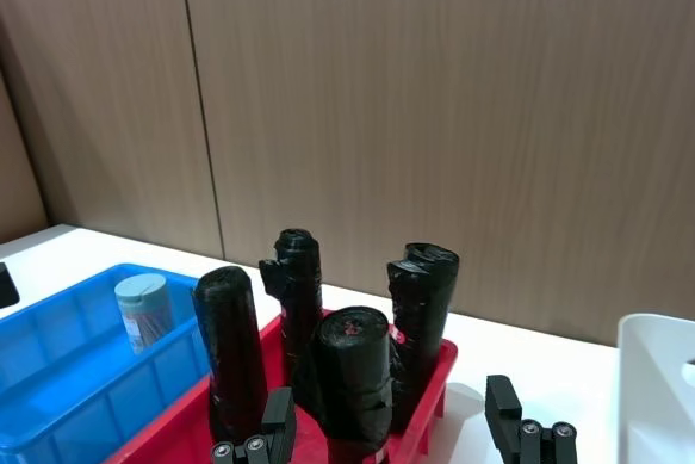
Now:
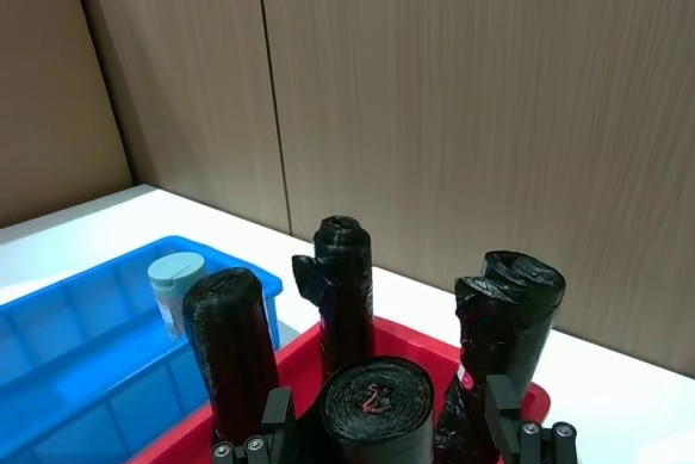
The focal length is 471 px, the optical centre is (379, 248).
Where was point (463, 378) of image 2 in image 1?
[396, 336]
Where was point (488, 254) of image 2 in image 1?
[407, 245]
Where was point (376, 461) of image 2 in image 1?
[359, 360]
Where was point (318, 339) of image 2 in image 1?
[279, 328]
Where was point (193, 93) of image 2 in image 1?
[122, 135]
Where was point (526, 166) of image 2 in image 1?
[424, 187]
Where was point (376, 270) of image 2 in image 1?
hidden
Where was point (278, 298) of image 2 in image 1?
hidden
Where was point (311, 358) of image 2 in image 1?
[273, 346]
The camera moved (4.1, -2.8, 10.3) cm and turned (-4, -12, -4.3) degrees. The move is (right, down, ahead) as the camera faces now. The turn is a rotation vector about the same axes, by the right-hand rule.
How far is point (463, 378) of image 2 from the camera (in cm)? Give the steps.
Same point in image 1: (396, 336)
Lens distortion: small
With the camera's turn undone = (396, 336) rotated by (4, 12, 4.3) degrees = (491, 309)
Disparity in y = 309 − 378 = -69 px
Pixels from centre = 309 − 248 = 61 px
Depth = (focal length × move down − pixels from centre × move ahead) ÷ disparity = (471 × (-2.8) − 61 × 10.3) ÷ (-69) = (-1318.8 − 628.3) ÷ (-69) = -1947.1 ÷ (-69) = 28.2 cm
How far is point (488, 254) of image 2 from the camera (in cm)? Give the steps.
Same point in image 1: (407, 245)
Lens distortion: small
With the camera's turn undone = (407, 245) rotated by (4, 12, 4.3) degrees = (510, 217)
Disparity in y = 217 − 254 = -37 px
Pixels from centre = 217 − 248 = -31 px
Depth = (focal length × move down − pixels from centre × move ahead) ÷ disparity = (471 × (-2.8) − (-31) × 10.3) ÷ (-37) = (-1318.8 − (-319.3)) ÷ (-37) = -999.5 ÷ (-37) = 27.0 cm
